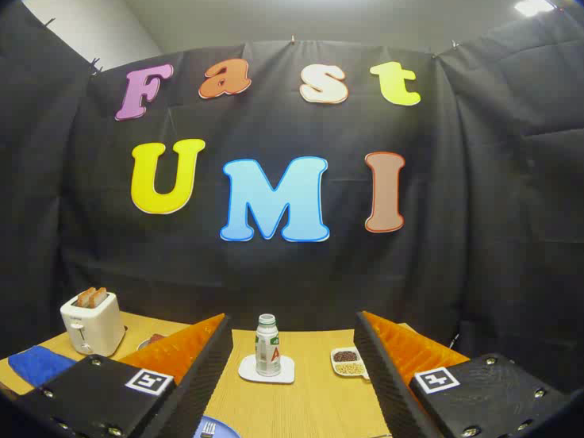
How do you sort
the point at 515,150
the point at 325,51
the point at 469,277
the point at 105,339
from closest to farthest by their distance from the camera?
the point at 105,339 → the point at 515,150 → the point at 469,277 → the point at 325,51

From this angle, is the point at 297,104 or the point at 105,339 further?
the point at 297,104

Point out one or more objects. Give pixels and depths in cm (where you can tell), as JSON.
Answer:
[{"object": "small dish", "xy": [347, 363], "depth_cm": 56.6}, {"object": "white toaster", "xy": [93, 322], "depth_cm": 44.4}, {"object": "blue cloth", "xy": [39, 365]}, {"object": "white coaster", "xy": [285, 375], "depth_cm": 52.5}]

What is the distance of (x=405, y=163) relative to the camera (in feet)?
2.638

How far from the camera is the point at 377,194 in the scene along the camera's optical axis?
0.811 meters

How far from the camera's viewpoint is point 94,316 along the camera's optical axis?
0.455 metres

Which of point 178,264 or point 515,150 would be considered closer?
point 515,150

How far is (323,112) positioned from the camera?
818 mm

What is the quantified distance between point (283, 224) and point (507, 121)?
2.738 ft

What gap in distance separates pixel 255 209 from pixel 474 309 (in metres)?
0.837

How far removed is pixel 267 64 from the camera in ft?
2.708

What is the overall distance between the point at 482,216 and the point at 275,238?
680 mm

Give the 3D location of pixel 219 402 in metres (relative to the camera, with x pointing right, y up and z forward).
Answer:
(-0.156, -0.445, 0.399)

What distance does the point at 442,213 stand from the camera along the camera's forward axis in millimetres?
761

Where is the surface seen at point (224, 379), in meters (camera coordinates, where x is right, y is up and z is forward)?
(-0.166, -0.445, 0.498)

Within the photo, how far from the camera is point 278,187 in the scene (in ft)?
2.696

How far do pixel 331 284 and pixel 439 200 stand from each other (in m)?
0.482

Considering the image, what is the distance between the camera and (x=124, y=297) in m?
0.834
